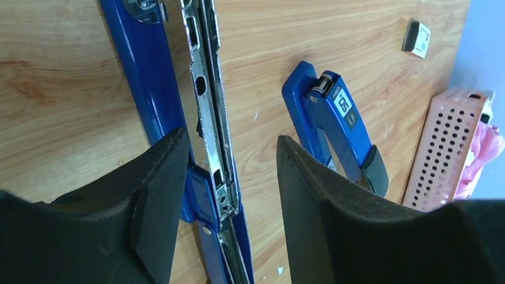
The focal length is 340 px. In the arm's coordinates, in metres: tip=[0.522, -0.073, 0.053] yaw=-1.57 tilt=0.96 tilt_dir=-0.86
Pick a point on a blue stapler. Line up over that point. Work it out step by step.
Blue stapler: pixel (322, 108)
Going straight down, the gripper lands at: (213, 131)
Offset right in the image ≈ 0.107 m
Offset up in the image ≈ -0.015 m (measured in the arm's xy plane; from this camera angle, the point appears above the landing spot)
Image right, in the arm's axes = (cos(yaw), sin(yaw)) = (cos(-1.57), sin(-1.57)) = (0.001, -1.000)
Image up, in the arm's axes = (-sin(yaw), cos(yaw)) = (1.000, 0.001)
Move = offset right * image right + offset up * image up = 0.107 * (0.001, -1.000) + (-0.015) * (1.000, 0.001) = (-0.015, -0.107) m
Target = tip + move = (0.522, -0.073) + (-0.015, -0.107) = (0.507, -0.180) m
Length of the move = sqrt((-0.015)^2 + (-0.107)^2) = 0.108 m
Lined up before the move (within 0.02 m)? 0.108 >= 0.02, so no
